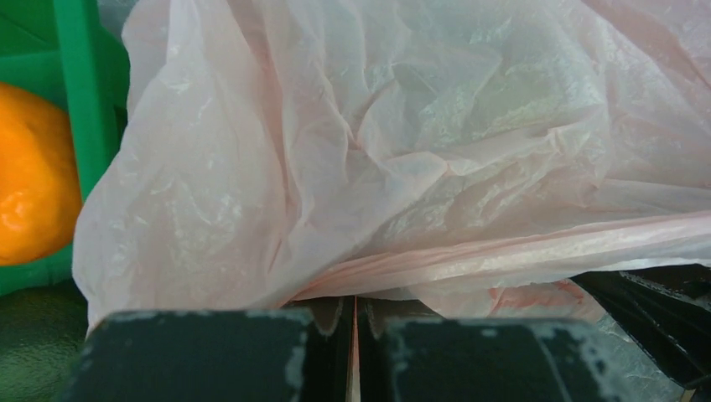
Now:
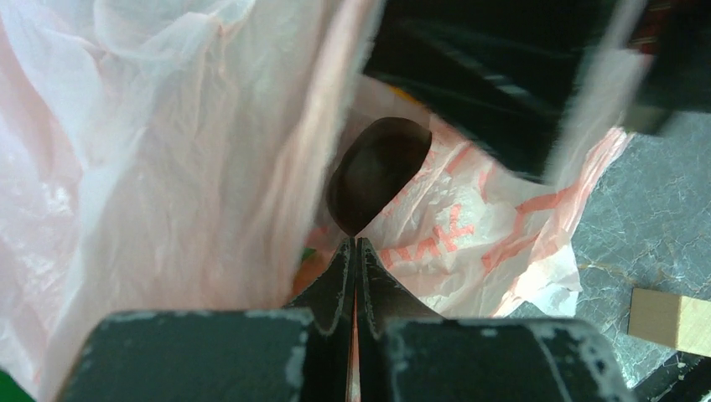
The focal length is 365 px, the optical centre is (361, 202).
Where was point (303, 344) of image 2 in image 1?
on the gripper
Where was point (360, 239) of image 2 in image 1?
moved
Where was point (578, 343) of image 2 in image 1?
on the gripper
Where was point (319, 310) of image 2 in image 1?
on the gripper
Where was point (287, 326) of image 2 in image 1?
on the gripper
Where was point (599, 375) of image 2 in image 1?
on the gripper
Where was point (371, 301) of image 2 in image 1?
on the gripper
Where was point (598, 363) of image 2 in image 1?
on the gripper
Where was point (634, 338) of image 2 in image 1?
out of view
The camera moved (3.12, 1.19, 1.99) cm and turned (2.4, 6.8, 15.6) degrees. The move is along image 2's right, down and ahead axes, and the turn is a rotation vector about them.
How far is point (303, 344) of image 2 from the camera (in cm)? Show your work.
Same point in image 1: it moves with the camera, so can't triangulate
Estimated depth ≈ 3.3 cm
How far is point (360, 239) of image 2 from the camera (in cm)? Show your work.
Same point in image 1: it moved, so can't triangulate
Estimated depth ≈ 14.0 cm
